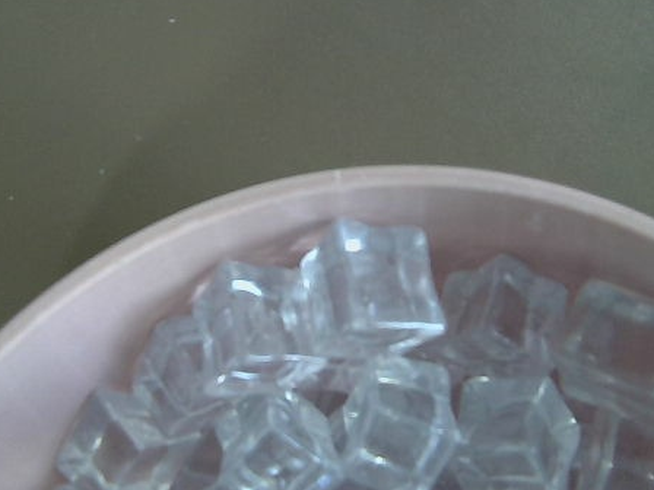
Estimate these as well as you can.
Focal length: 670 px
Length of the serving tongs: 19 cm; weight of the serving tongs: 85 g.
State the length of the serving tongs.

The serving tongs are 19 cm long.

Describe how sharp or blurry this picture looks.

The picture is somewhat soft and grainy, without crisp fine detail.

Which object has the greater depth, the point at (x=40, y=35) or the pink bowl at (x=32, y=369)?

My answer is the point at (x=40, y=35).

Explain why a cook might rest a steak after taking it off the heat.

Resting helps the steak hold on to more of its juices when it is cut.

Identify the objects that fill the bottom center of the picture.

They are clear, shiny cubes that look like ice cubes, possibly artificial ones.

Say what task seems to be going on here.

It isn't certain, but the camera may be positioned for picking clear cubes out of a container or placing them into it.

